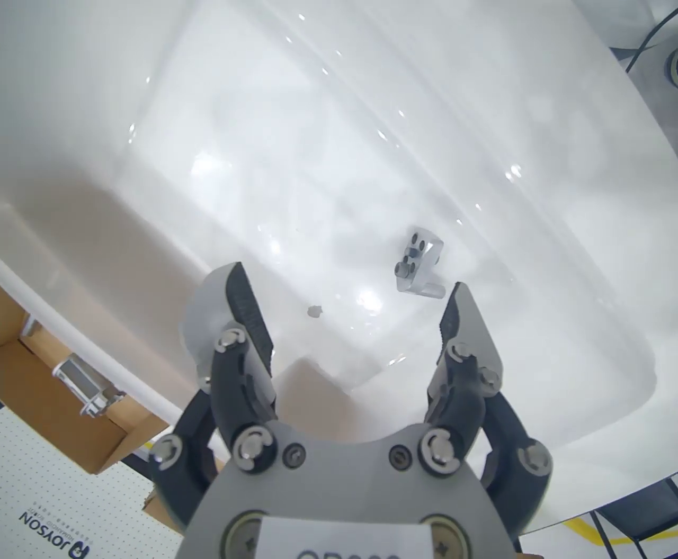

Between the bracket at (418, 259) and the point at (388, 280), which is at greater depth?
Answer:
point at (388, 280)
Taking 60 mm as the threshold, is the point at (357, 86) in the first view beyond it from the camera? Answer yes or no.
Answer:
Yes
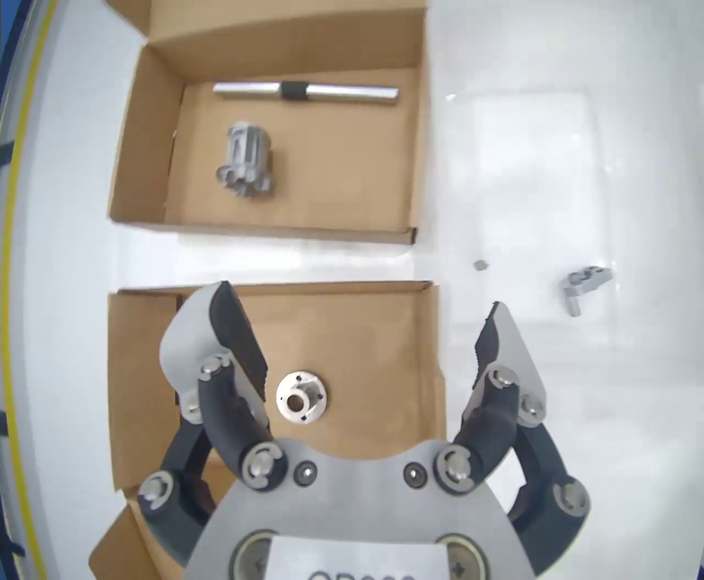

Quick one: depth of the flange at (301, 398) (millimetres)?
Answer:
278
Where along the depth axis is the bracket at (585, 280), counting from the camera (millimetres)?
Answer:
230
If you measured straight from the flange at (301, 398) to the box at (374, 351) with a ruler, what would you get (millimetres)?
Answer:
94
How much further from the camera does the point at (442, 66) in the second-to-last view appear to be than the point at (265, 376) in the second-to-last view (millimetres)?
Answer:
36
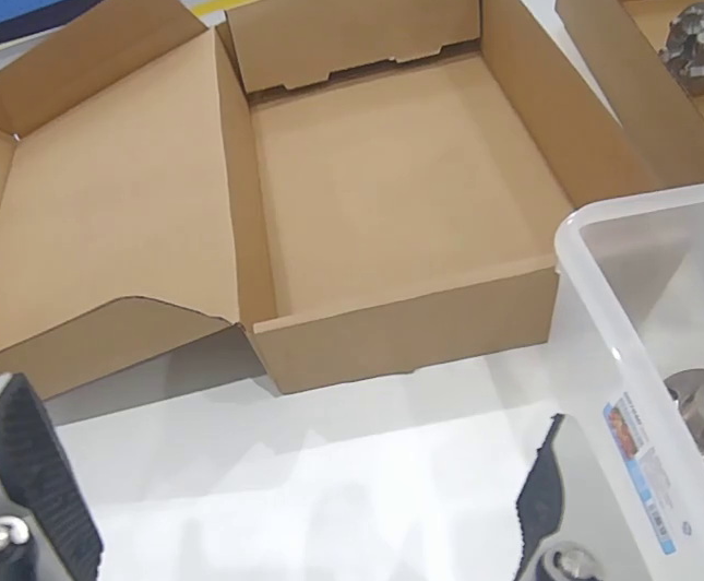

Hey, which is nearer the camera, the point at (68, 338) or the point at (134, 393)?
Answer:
point at (68, 338)
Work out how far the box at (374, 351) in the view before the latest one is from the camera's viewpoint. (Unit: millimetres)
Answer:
271
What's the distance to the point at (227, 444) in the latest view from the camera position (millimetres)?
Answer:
270
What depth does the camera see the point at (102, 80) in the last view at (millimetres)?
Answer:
413
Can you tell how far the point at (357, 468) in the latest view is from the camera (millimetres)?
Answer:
258
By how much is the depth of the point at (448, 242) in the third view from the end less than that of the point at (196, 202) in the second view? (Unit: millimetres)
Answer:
158
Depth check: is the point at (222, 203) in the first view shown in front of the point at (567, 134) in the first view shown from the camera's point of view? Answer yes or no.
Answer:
No
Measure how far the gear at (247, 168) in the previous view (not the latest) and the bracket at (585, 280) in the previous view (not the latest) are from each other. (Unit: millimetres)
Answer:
342
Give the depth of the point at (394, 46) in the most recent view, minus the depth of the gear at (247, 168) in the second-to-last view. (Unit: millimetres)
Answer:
192
